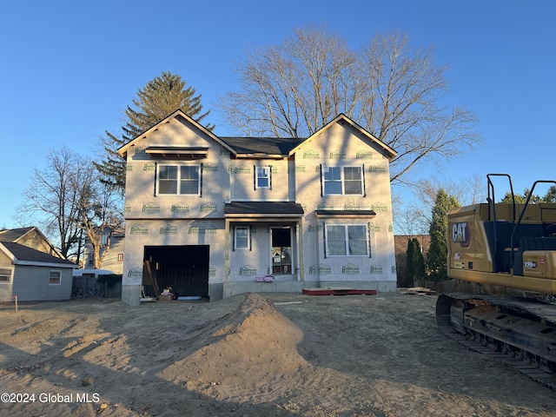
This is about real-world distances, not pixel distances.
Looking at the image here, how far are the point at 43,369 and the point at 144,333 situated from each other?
8.43 feet

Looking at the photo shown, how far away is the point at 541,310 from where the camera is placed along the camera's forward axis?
600 cm

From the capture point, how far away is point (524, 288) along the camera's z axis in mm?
6504

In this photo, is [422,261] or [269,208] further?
[422,261]

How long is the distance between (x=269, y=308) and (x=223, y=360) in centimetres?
224

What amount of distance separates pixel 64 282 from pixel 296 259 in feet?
63.6

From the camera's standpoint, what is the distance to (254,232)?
18922mm

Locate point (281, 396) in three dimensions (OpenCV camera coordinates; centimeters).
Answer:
(5, 283, 611)

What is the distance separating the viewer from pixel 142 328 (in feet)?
36.0

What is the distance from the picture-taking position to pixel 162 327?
1112 cm

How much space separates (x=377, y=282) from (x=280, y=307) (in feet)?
23.4

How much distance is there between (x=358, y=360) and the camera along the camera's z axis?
7.91 m

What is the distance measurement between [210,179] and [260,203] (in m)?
2.58

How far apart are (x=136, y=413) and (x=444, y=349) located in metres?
6.10

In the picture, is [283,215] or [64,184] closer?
[283,215]

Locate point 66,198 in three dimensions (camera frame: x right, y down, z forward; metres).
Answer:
(-20.08, -0.95, 38.53)

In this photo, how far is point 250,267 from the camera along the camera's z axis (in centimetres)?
1861

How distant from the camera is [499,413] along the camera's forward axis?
17.2 ft

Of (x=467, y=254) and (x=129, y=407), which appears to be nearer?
(x=129, y=407)

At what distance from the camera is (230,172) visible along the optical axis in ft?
63.2

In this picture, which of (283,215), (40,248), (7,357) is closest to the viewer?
(7,357)

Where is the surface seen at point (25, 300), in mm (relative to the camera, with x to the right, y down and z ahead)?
(-16476, 5983, 26500)

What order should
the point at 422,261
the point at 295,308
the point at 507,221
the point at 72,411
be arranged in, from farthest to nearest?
the point at 422,261, the point at 295,308, the point at 507,221, the point at 72,411
